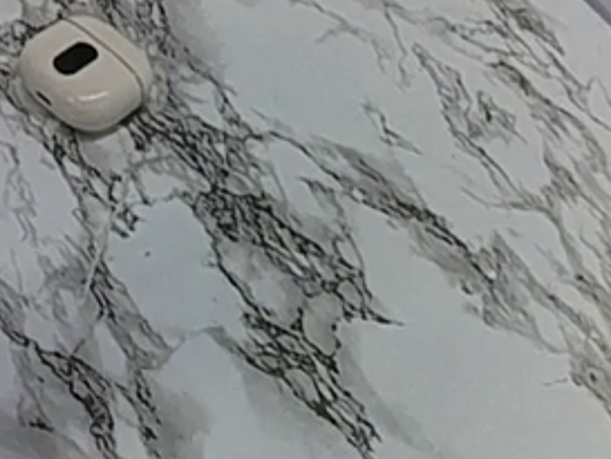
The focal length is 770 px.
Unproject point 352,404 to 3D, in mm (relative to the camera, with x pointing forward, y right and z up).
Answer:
(272, 17, -63)

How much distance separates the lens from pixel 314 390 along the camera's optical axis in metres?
0.27

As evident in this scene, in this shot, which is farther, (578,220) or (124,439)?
(578,220)

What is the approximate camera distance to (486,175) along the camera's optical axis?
0.35m

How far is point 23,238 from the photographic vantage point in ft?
0.89

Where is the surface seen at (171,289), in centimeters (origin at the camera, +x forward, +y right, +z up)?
(27.8, -4.9, -2.2)

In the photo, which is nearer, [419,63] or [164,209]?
[164,209]

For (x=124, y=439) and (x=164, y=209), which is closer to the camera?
(x=124, y=439)

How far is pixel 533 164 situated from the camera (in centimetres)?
36.7

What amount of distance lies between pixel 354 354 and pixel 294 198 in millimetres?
71

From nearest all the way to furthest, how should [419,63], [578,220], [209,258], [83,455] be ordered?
[83,455]
[209,258]
[578,220]
[419,63]

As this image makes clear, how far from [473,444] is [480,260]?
8.4 cm

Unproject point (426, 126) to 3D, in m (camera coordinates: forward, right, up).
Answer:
(0.360, 0.057, 0.049)

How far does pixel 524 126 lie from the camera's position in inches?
14.99

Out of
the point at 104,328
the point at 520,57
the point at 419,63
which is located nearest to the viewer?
the point at 104,328

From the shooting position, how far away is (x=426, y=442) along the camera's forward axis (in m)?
0.27

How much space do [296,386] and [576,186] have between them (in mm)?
185

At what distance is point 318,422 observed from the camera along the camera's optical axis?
0.870 ft

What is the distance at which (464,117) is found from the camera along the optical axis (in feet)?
1.22

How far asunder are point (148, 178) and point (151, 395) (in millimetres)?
90

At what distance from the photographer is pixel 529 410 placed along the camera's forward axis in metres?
0.29

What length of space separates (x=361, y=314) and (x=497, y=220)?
0.09 meters

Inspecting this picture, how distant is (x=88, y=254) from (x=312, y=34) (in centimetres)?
16.5
